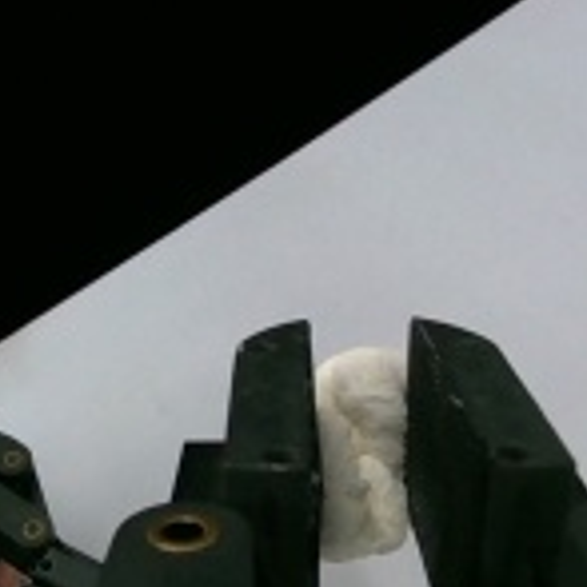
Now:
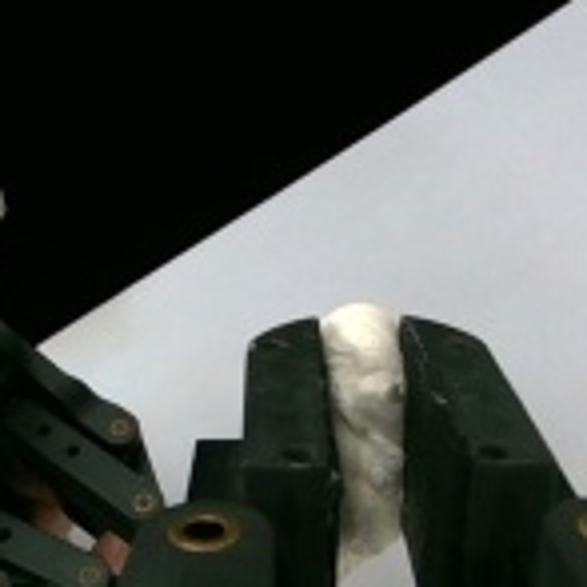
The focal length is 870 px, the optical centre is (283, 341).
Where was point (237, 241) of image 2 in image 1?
[137, 275]
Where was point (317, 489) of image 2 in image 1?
on the gripper
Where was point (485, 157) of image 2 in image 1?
[373, 197]
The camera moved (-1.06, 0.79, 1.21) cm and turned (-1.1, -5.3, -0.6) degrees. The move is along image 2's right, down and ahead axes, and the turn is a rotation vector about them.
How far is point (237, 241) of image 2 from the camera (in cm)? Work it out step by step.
Same point in image 1: (137, 275)
Lens distortion: small
Without the rotation = (137, 275) rotated by (1.1, 5.3, 0.6) degrees = (219, 258)
Parallax in x = 219 - 237 = -18 px
Pixels from centre = 219 - 283 = -64 px
Depth = (focal length · move right - pixels from centre · move ahead) / parallax = (870 · (-1.06) - (-64) · 1.21) / (-18) = (-922.2 - (-77.44)) / (-18) = -844.76 / (-18) = 46.9 cm
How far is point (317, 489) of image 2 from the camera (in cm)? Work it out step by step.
Same point in image 1: it moves with the camera, so can't triangulate
Depth by eye ≈ 7.7 cm
